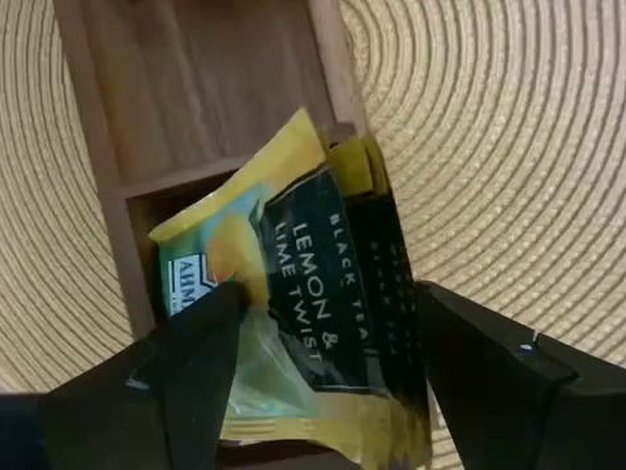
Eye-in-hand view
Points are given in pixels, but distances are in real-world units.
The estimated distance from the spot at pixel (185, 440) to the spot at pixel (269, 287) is 43 mm.
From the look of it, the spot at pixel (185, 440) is 66 mm from the camera.
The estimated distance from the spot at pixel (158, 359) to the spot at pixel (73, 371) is 141 mm.
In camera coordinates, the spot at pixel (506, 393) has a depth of 71 mm.
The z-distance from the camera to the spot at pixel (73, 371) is 176 mm.
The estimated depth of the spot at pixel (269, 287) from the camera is 104 mm.
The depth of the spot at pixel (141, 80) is 139 mm.
